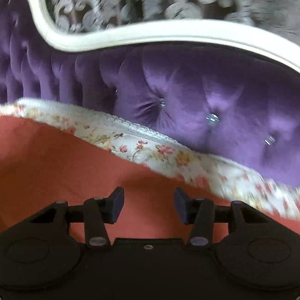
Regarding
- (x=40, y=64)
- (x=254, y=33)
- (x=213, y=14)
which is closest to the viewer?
(x=254, y=33)

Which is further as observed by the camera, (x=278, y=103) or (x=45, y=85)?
(x=45, y=85)

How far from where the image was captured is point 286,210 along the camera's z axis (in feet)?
0.568

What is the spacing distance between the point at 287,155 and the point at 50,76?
0.536 m

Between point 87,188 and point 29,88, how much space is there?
43.1 centimetres

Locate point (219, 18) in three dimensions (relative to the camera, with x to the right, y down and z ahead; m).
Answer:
(0.111, -0.212, 0.200)

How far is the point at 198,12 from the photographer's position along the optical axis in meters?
0.200

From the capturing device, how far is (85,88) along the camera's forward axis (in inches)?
13.03

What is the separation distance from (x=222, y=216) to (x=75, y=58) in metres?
0.394

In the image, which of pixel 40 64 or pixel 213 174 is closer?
pixel 213 174

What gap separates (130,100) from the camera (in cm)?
28.5

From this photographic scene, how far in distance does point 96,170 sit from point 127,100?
136mm

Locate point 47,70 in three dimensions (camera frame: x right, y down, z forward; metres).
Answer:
(-0.269, -0.209, 0.360)

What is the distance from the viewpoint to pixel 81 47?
0.309 m

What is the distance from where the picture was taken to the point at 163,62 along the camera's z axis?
23.0 centimetres

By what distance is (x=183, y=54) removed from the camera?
8.46 inches

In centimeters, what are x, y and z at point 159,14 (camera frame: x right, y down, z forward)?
(1.6, -23.3, 22.9)

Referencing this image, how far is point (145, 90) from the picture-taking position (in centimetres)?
26.2

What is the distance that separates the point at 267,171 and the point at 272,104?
10.6 centimetres

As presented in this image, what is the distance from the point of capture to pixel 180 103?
0.802 ft

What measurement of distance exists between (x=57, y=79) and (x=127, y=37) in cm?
22.2

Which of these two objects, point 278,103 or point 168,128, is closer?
point 278,103

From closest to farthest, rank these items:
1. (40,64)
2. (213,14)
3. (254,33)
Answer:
(254,33) → (213,14) → (40,64)
